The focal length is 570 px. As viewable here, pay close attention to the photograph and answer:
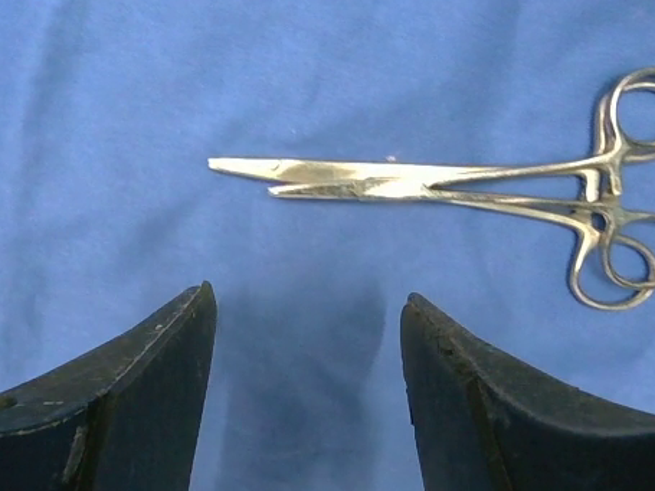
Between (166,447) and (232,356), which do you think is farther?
(232,356)

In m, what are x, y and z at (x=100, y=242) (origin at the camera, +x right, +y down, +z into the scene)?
(-0.064, -0.001, 0.158)

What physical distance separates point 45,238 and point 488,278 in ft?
0.426

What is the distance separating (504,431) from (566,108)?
0.123m

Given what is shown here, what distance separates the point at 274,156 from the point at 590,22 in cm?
9.8

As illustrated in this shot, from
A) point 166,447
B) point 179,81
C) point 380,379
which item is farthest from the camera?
point 380,379

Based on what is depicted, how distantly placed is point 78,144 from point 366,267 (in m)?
0.088

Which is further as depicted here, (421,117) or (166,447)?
(421,117)

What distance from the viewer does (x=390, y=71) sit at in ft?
0.517

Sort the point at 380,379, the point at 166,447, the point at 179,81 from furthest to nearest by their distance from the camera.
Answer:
the point at 380,379
the point at 179,81
the point at 166,447

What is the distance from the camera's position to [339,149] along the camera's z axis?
0.528 ft

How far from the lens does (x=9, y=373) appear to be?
162mm

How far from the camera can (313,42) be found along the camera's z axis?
0.154 m

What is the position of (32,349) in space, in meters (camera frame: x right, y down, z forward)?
(-0.086, 0.030, 0.161)

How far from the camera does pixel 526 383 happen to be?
8.7 cm

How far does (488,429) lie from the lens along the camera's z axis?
7.7 centimetres

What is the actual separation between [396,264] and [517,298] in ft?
0.131

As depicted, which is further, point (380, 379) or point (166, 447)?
point (380, 379)

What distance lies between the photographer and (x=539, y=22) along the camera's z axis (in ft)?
0.523

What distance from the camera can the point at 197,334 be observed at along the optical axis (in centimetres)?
13.1

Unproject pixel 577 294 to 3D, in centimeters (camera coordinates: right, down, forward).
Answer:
(7.7, 1.5, 17.5)

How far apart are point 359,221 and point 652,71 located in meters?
0.095

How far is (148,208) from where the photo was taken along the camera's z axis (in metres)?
0.158
